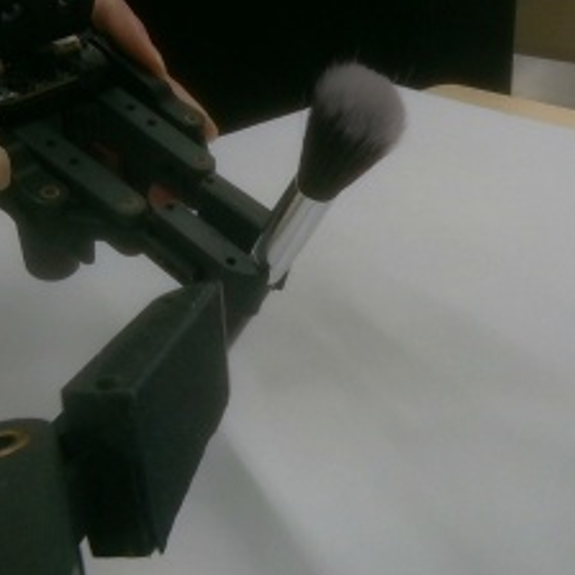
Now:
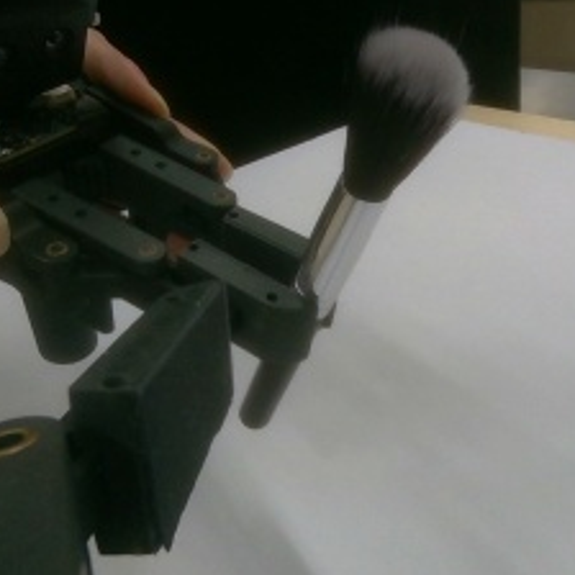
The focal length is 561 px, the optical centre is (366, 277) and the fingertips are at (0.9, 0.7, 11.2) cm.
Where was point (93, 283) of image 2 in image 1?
[80, 225]
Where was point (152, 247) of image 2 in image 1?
[134, 201]
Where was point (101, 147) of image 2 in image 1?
[99, 98]
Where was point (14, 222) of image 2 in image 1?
[15, 162]
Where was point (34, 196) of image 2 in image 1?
[34, 139]
